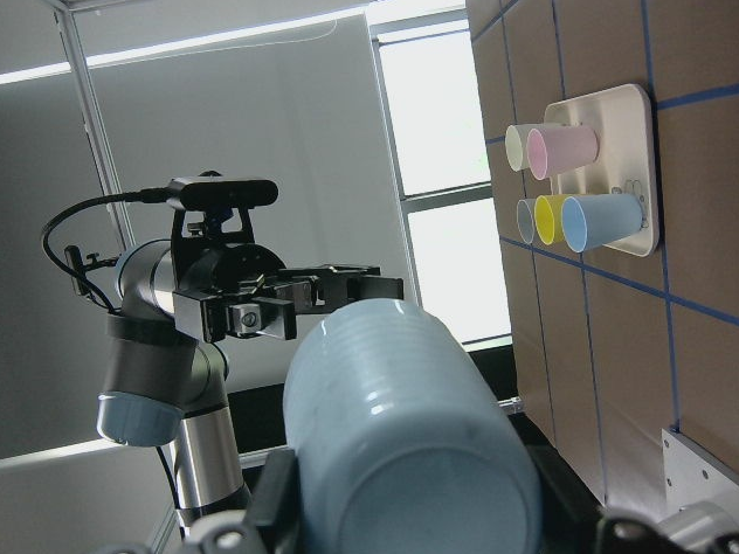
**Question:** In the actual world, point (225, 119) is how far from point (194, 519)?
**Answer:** roughly 1907 millimeters

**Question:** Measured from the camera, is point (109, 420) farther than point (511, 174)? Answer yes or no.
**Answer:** no

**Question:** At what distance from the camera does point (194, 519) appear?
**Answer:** roughly 607 millimeters

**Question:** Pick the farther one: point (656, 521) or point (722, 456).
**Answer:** point (656, 521)

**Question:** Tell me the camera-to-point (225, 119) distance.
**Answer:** roughly 2230 millimeters

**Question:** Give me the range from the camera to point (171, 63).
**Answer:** roughly 2166 millimeters

